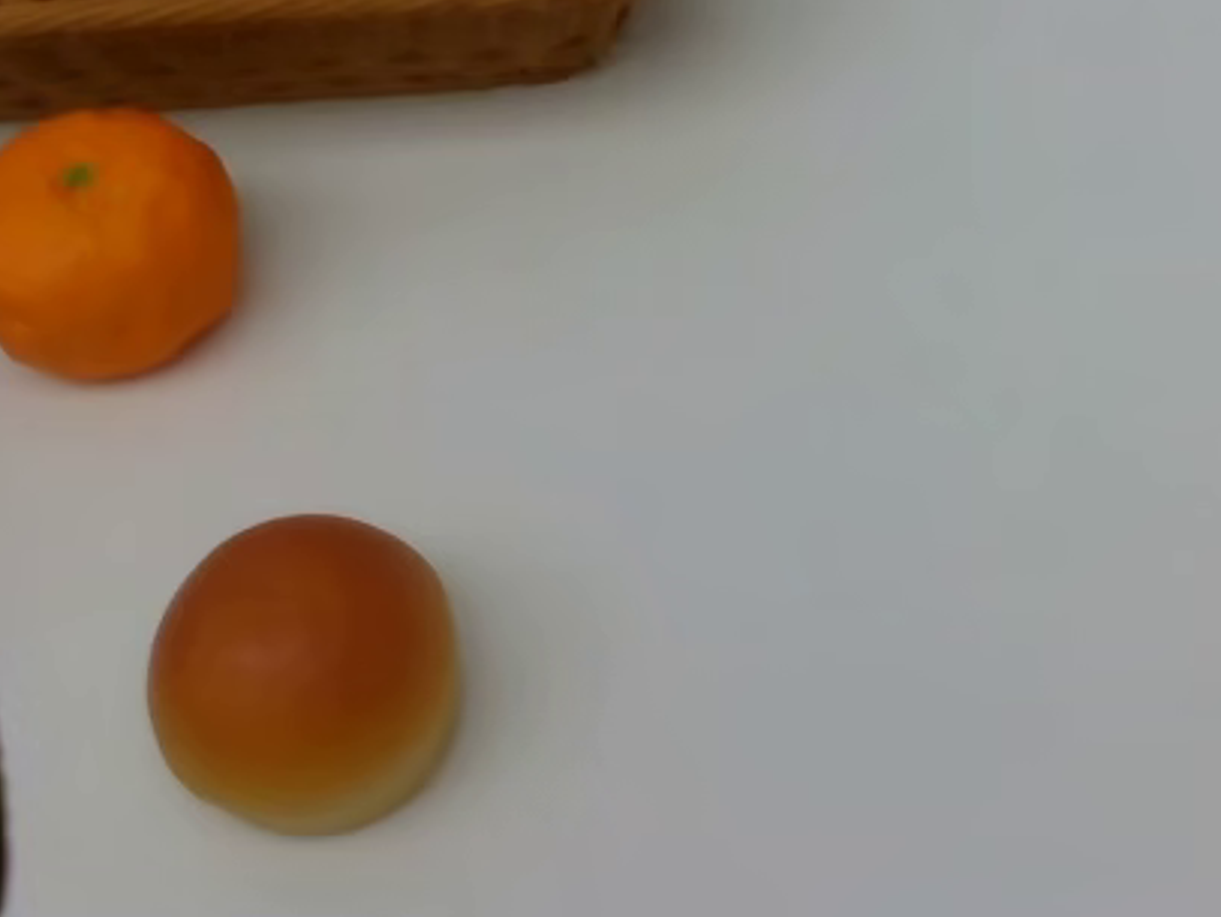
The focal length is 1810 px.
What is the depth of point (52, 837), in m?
0.39
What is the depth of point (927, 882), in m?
0.36
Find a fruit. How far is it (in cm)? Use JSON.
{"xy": [97, 226], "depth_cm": 43.9}
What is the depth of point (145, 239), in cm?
44.0
